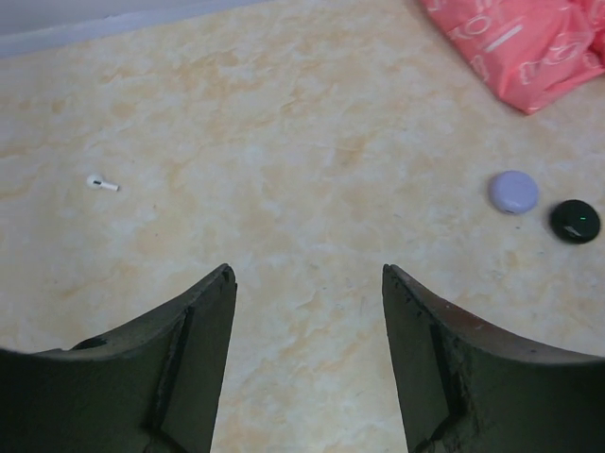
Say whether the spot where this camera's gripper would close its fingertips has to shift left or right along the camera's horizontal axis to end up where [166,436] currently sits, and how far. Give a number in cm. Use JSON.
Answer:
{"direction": "left", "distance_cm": 3.1}

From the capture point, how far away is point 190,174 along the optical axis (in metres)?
0.40

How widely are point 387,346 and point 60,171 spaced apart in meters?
0.39

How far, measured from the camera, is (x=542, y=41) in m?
0.41

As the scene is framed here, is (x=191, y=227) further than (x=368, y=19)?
No

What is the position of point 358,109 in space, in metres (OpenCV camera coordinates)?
(0.061, -0.139, 0.437)

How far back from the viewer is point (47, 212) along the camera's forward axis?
1.239 ft

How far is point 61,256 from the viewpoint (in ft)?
1.19

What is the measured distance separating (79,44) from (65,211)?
0.22 metres

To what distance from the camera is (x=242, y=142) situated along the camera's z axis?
0.41 m

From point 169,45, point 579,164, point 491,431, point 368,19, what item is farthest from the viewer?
point 368,19

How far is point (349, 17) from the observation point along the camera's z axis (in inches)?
19.13

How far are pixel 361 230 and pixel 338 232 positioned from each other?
0.079 feet

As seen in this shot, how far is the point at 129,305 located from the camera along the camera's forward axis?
350 millimetres

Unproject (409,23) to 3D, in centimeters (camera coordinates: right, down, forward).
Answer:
(13.7, -27.2, 48.8)

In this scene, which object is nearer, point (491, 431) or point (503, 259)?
point (491, 431)

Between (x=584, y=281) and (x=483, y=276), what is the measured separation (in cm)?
10.8

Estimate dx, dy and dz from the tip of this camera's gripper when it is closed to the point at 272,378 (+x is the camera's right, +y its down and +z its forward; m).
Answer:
(-0.032, 0.119, 0.186)

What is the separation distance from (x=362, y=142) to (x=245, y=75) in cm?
16.6

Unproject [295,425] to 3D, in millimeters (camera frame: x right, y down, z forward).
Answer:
(-11, 175, 323)

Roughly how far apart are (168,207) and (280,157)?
0.430ft

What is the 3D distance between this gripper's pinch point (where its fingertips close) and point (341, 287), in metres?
0.22

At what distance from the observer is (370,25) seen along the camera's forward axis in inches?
19.02

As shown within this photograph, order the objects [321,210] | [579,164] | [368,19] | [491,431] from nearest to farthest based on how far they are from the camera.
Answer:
1. [491,431]
2. [321,210]
3. [579,164]
4. [368,19]

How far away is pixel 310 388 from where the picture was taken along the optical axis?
33.4cm

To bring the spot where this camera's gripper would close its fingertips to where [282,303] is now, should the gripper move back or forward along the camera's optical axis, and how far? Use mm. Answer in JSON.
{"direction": "forward", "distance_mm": 209}

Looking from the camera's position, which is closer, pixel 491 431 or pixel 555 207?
pixel 491 431
